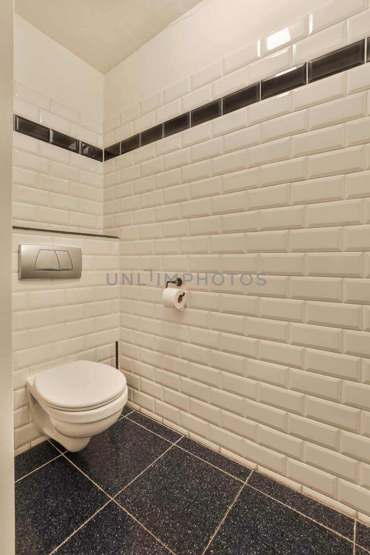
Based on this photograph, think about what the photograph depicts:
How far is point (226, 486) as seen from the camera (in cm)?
123

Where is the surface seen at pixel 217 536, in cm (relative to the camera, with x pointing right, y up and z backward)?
(13, -101, -101)

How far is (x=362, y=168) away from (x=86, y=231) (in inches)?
68.8

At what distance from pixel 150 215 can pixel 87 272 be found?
602mm

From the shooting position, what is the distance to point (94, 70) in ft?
6.50

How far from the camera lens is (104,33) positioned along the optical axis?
1688mm

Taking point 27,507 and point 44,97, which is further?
point 44,97

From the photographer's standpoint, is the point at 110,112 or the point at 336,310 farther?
the point at 110,112

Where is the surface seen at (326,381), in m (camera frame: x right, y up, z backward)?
(0.62, -0.46, -1.13)

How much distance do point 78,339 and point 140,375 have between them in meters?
0.51

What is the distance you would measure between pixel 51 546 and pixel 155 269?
1354mm

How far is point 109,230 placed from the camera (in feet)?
6.71

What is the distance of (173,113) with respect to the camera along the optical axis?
162 cm

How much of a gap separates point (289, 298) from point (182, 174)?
96 cm

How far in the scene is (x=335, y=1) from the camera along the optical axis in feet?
3.55

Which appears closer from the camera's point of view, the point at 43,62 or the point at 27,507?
the point at 27,507

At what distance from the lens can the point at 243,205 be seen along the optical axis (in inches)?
52.9

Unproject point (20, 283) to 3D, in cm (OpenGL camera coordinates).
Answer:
(-94, -4, -148)

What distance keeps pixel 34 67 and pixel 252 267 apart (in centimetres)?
188

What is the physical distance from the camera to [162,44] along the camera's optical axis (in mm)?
1663

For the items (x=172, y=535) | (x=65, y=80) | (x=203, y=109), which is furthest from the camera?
(x=65, y=80)

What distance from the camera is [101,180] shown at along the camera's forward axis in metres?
2.07

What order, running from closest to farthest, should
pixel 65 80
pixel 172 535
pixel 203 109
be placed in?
pixel 172 535 < pixel 203 109 < pixel 65 80
